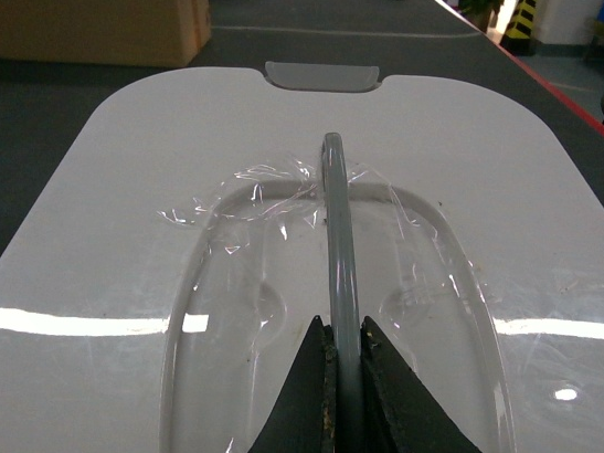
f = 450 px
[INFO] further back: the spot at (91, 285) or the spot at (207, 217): the spot at (207, 217)
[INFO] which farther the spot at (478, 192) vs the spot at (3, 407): the spot at (478, 192)
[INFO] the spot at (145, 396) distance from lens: 12 cm
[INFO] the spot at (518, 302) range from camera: 15 cm
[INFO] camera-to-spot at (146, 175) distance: 19 cm
